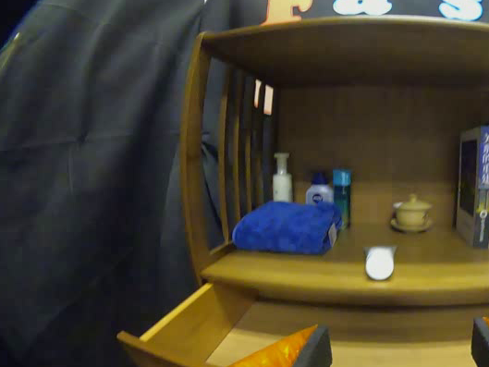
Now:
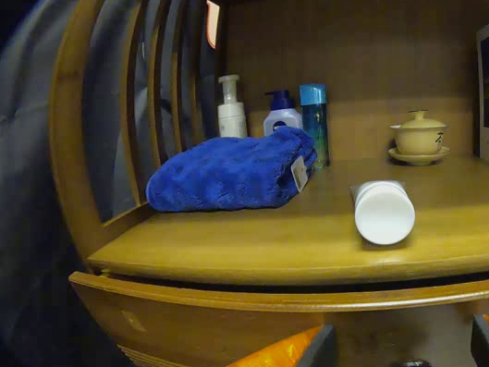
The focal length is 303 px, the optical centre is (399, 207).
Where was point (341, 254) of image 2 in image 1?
[357, 282]
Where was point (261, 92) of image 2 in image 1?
[304, 169]
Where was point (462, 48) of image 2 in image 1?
[450, 144]
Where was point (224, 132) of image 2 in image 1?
[277, 195]
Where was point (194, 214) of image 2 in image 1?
[265, 253]
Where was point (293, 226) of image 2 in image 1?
[330, 266]
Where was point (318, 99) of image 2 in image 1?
[345, 181]
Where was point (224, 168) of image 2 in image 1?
[289, 229]
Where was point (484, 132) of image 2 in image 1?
[459, 210]
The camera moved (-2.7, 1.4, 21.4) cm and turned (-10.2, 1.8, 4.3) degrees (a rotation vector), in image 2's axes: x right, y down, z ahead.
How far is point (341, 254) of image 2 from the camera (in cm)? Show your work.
Match in image 1: (357, 282)
Lens distortion: too large to triangulate
Estimated depth ≈ 18.8 cm
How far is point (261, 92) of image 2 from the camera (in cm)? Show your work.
Match in image 1: (304, 169)
Lens distortion: too large to triangulate
Estimated depth ≈ 45.1 cm
